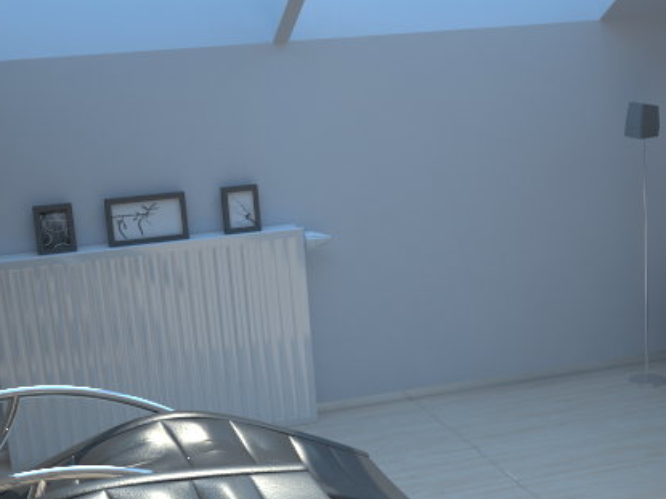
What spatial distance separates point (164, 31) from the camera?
5499 mm

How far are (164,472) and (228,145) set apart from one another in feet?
8.63

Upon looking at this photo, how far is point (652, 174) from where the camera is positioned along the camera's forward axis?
241 inches

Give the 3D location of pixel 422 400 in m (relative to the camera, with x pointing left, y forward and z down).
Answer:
(-0.38, 5.94, 0.63)

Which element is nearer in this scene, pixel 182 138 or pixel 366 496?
pixel 366 496

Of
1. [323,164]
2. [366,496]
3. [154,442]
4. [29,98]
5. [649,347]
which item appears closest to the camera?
[366,496]

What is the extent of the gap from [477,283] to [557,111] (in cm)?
79

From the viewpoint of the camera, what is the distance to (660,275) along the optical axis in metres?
6.21

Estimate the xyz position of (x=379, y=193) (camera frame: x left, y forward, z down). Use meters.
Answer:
(-0.19, 5.79, -0.22)

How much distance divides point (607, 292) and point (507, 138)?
835 mm

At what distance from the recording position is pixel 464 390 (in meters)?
6.03

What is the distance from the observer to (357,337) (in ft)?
19.2

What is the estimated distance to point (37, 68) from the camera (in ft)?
17.6

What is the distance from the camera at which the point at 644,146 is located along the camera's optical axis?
5788 millimetres

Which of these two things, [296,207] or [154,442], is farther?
[296,207]

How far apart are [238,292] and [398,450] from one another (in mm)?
878

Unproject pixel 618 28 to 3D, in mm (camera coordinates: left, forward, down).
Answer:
(-1194, 5964, -923)

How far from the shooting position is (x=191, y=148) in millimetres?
5555

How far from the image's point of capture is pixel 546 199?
236 inches

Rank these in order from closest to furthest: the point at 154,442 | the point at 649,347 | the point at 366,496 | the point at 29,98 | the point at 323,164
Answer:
the point at 366,496 < the point at 154,442 < the point at 29,98 < the point at 323,164 < the point at 649,347

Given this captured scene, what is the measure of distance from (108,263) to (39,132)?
0.54m

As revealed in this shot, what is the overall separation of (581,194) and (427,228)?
705 mm

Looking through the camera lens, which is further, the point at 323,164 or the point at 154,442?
the point at 323,164
